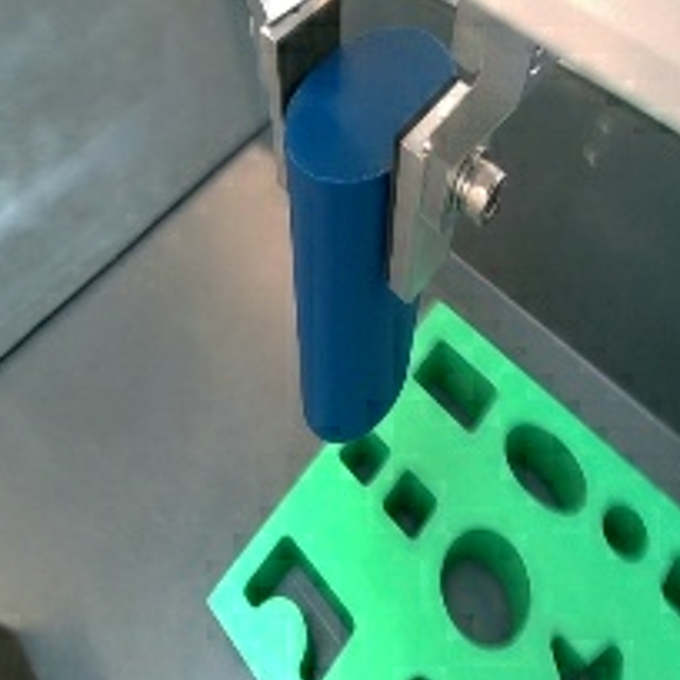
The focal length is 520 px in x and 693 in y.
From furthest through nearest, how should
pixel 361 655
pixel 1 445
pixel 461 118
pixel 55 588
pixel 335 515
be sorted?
pixel 1 445 → pixel 55 588 → pixel 335 515 → pixel 361 655 → pixel 461 118

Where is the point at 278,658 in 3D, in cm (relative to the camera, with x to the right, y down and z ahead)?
(-3.6, 14.0, 30.7)

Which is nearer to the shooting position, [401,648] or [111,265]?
[401,648]

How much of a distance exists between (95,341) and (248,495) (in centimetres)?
18.9

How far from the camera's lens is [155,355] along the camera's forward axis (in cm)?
46.0

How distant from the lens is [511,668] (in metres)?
0.299

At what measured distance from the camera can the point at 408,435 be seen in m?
0.363

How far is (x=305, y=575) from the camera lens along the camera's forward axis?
14.28 inches

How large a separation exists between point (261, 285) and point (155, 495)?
0.169 meters

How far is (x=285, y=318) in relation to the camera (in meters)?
0.469

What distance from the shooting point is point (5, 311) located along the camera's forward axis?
1.526 feet

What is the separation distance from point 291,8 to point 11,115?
1.437 feet

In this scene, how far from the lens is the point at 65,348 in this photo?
46.7 centimetres

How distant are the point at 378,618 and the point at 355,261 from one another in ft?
0.756

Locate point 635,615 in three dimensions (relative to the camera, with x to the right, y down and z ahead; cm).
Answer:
(17.3, 12.1, 30.9)

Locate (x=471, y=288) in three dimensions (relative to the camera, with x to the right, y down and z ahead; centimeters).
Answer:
(11.9, -3.5, 47.1)

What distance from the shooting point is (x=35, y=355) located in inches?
18.29

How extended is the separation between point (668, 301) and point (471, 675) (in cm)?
23.5

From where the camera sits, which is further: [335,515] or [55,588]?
[55,588]

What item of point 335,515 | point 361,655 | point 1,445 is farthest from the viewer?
point 1,445

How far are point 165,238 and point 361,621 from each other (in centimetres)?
34.4

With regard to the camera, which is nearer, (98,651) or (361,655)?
(361,655)

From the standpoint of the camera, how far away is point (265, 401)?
1.425 ft
